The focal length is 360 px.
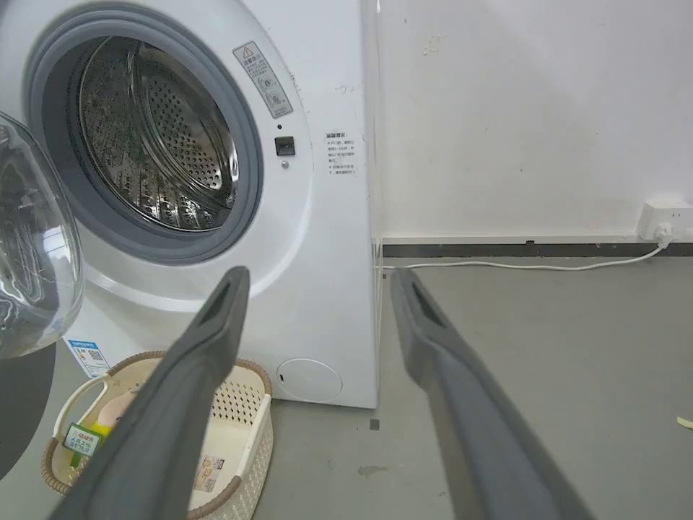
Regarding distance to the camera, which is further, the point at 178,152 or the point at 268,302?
the point at 178,152

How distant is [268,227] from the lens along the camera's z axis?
46.9cm

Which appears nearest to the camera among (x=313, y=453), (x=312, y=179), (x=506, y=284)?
(x=312, y=179)

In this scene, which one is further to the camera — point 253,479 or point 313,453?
point 313,453

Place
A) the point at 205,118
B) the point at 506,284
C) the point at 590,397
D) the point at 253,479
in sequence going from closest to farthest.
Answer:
the point at 253,479 → the point at 590,397 → the point at 205,118 → the point at 506,284

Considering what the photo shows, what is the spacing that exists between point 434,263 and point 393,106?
441mm

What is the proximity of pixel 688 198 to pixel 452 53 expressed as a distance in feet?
2.179

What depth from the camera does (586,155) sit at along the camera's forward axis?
2.845ft

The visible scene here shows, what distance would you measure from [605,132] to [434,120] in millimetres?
376

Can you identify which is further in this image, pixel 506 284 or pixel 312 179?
pixel 506 284

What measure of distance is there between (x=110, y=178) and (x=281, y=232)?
0.351 m

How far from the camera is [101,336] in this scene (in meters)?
0.616

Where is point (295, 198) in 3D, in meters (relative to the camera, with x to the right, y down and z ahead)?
(-0.065, -0.078, 0.442)

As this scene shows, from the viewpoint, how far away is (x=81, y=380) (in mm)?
738

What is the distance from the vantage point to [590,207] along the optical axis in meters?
0.931

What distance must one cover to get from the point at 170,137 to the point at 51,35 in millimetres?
416

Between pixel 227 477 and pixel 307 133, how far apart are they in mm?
535

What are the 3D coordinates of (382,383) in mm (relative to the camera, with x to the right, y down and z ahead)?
(68, 239, 699)

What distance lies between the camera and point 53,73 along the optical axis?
1.303 ft

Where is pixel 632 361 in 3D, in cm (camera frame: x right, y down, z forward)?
(53.8, 19.2, 71.1)

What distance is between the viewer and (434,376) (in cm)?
8.2

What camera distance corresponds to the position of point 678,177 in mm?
870

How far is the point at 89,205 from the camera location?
0.499 m
